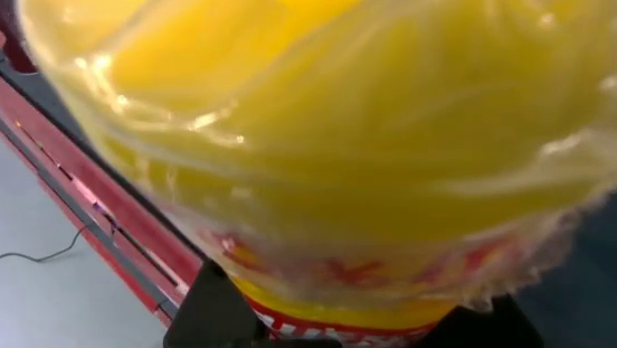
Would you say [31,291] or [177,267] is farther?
[31,291]

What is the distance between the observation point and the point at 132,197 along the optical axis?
0.352m

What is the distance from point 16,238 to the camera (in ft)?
4.482

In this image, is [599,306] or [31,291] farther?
[31,291]

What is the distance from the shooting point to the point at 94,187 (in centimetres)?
39.2

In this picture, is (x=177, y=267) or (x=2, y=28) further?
(x=2, y=28)

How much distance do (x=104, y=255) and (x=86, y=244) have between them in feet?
0.536

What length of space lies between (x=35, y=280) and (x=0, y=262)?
181mm

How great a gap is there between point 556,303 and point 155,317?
113.6 cm

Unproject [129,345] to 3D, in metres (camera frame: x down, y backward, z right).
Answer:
(0.525, -1.102, -0.549)

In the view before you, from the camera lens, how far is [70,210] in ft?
4.407

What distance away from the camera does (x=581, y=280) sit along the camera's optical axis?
287 millimetres

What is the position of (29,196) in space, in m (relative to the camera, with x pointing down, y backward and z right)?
(0.092, -1.474, -1.136)

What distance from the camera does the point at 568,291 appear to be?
0.920 ft

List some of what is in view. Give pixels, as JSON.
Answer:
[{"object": "thin dark cable", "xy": [3, 255]}]

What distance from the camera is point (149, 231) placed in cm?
34.3

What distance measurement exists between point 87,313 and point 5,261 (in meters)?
0.438

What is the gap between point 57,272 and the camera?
4.170 ft
